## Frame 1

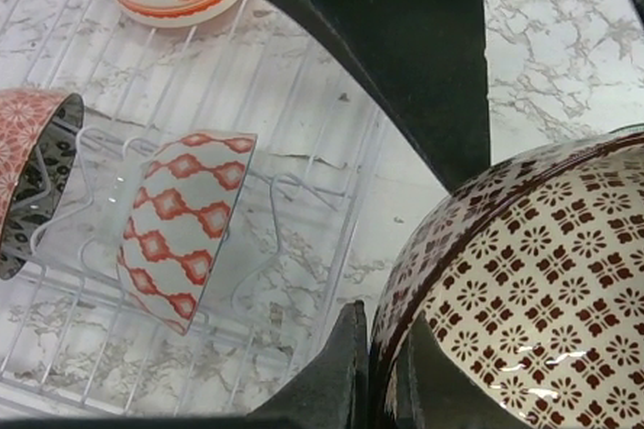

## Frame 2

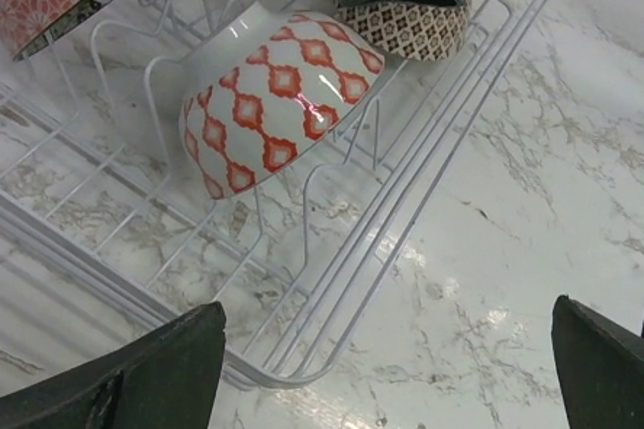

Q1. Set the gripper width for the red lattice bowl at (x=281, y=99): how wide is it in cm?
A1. 6.1 centimetres

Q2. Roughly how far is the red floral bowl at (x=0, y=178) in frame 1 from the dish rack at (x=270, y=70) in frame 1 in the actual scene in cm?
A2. 20.3 centimetres

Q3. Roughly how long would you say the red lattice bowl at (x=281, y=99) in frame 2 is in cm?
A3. 9.6 centimetres

